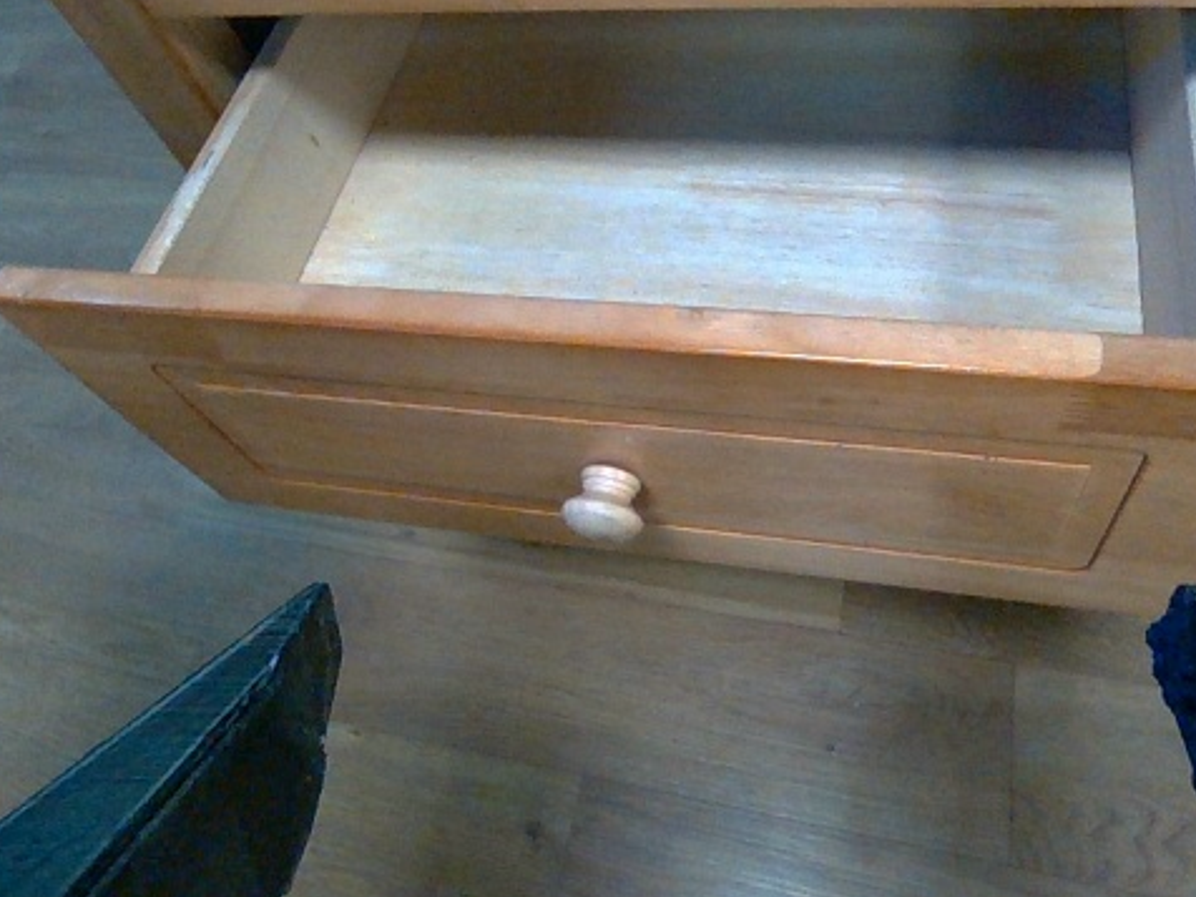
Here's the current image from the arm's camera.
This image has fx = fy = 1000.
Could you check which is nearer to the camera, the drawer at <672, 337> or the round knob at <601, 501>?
The drawer.

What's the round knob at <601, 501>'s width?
Approx. 2.1 cm.

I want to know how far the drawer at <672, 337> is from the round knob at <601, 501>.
Approx. 7.3 cm.

